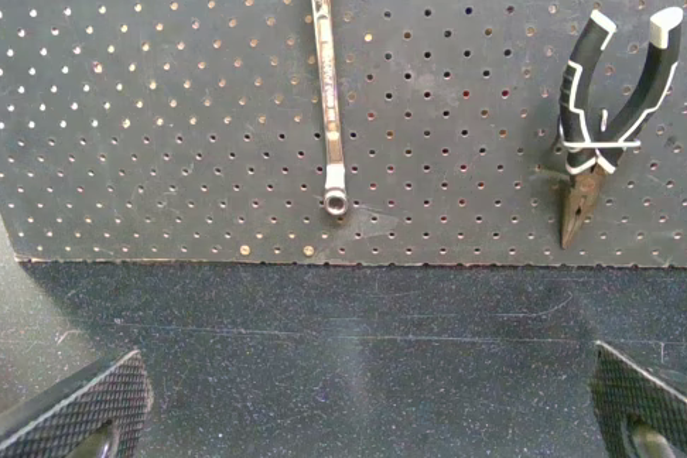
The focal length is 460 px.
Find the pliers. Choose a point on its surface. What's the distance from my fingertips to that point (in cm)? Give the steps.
Where the fingertips would meet: at (358, 374), depth ≈ 9.6 cm
Pliers: at (595, 137), depth ≈ 31.0 cm
Ahead = object depth − fingertip depth = 31.0 − 9.6 = 21.4 cm
Right of the fingertips ≈ 16.2 cm
Down from the fingertips ≈ -8.1 cm
Distance = √(ahead² + right² + down²) = √(21.4² + 16.2² + (-8.1)²) = 28.0 cm
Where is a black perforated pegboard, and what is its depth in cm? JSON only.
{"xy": [130, 54], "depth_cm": 32.2}
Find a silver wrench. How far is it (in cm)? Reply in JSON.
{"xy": [334, 163], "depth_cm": 33.6}
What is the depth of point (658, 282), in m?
0.332
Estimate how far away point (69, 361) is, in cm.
29.8
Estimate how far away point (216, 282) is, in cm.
36.0
